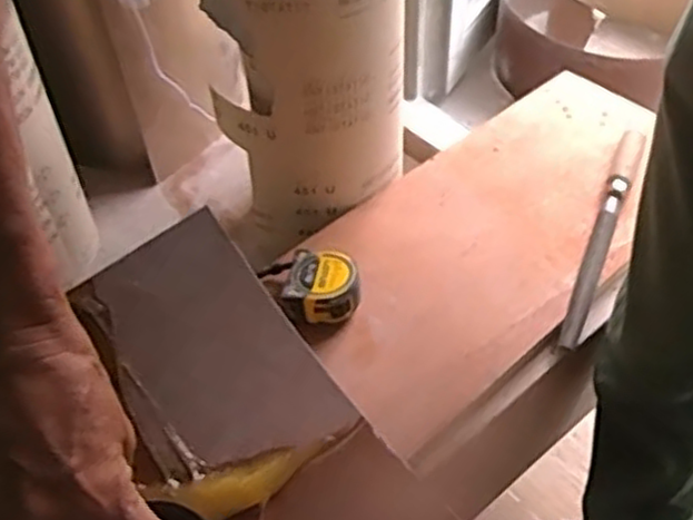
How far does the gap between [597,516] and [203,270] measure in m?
0.55

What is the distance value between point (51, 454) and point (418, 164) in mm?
636

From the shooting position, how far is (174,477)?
421mm

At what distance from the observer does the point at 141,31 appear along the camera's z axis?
841mm

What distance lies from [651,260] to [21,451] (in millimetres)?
457

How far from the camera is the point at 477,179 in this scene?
2.825ft

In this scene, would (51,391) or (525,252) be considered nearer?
(51,391)

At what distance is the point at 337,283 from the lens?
0.70 metres

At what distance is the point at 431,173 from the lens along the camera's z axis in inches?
33.75

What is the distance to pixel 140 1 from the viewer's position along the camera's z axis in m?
0.81

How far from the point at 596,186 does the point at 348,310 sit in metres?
0.32

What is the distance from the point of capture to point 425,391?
67.0 centimetres

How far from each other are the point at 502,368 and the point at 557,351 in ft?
0.20

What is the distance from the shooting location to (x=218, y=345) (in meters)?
0.46

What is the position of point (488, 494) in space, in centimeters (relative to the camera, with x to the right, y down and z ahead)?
(15.3, 25.2, 84.4)

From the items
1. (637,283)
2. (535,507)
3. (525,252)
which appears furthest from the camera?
(535,507)

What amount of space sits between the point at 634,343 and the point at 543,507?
20.31 inches

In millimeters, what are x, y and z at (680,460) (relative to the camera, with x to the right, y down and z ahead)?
(309, 186, 723)

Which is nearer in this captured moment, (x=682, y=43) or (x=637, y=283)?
(x=682, y=43)

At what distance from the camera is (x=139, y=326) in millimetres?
445

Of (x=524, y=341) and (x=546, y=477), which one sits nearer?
(x=524, y=341)

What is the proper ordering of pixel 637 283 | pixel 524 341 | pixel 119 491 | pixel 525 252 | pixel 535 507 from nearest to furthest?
pixel 119 491
pixel 637 283
pixel 524 341
pixel 525 252
pixel 535 507

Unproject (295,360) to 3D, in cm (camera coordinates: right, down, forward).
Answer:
(-3.0, 5.9, 47.1)
